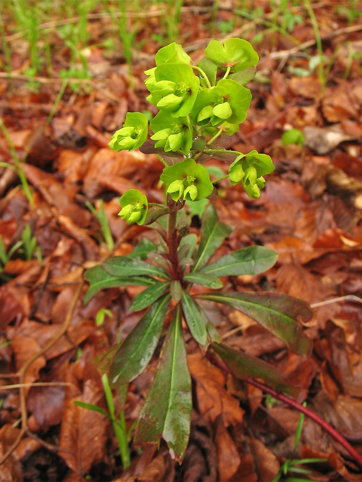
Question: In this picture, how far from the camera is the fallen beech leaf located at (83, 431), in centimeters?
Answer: 22.1 cm

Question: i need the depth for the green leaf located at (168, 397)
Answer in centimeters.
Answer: 18.8 cm

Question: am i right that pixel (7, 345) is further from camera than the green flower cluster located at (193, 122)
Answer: yes

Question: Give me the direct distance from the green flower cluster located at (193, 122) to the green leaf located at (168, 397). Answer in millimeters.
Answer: 114 mm

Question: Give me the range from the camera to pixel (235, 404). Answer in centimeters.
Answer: 22.7 cm

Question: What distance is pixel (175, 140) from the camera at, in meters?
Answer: 0.145 m

